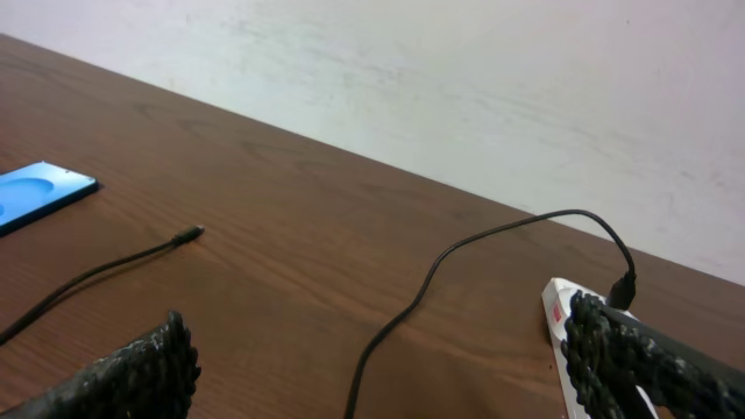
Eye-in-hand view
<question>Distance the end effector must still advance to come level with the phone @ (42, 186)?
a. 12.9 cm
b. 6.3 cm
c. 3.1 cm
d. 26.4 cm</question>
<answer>d. 26.4 cm</answer>
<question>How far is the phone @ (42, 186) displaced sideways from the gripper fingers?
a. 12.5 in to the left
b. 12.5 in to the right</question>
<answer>a. 12.5 in to the left</answer>
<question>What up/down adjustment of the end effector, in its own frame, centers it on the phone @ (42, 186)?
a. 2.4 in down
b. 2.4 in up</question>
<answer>a. 2.4 in down</answer>
